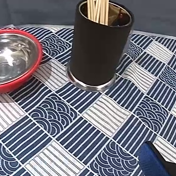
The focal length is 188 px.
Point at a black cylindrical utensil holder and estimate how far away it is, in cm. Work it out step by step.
Pixel: (99, 50)
Edge pixels: (72, 41), (123, 49)
Span in the image = sqrt((123 - 72)^2 + (49 - 41)^2) = 52 px
Actual span ≈ 9.7 cm
Distance = focal length * actual span / span in the image = 188 * 9.7 / 52 = 35.1 cm
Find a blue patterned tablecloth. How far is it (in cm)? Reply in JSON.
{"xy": [62, 120], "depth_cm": 35.3}
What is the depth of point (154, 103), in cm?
38.8
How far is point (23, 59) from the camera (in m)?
0.409
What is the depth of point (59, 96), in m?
0.385
